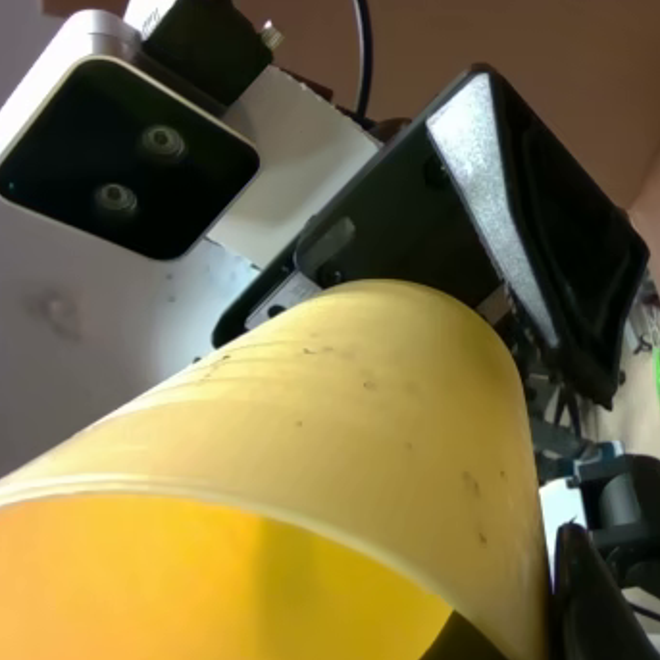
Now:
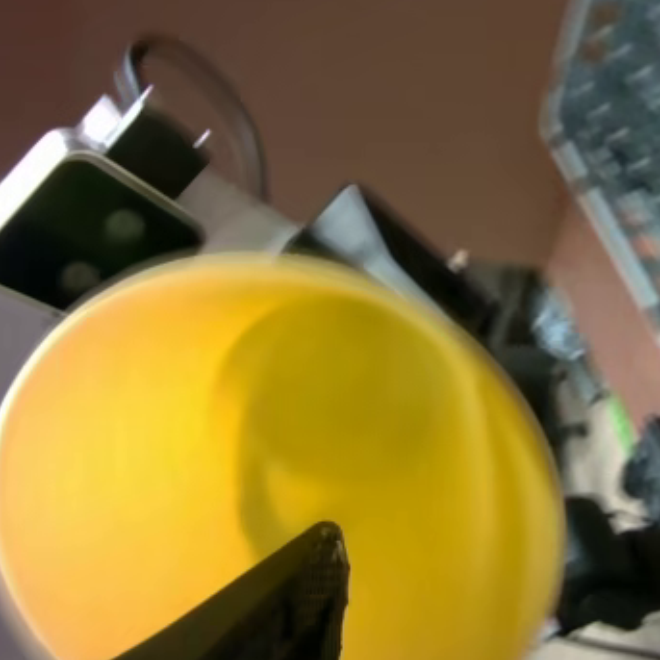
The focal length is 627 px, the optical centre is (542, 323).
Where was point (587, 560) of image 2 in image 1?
[643, 526]
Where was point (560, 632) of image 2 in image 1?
hidden
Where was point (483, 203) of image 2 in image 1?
[584, 129]
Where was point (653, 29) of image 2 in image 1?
out of view
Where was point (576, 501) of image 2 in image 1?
[643, 460]
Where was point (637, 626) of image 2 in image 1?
out of view
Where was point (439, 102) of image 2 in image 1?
[559, 12]
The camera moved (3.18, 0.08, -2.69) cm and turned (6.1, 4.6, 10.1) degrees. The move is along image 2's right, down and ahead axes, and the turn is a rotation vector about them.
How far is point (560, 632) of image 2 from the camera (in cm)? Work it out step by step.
In image 1: hidden, so can't triangulate
Estimated depth ≈ 40.4 cm
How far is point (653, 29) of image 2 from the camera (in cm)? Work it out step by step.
In image 1: out of view, so can't triangulate
Estimated depth ≈ 53.6 cm
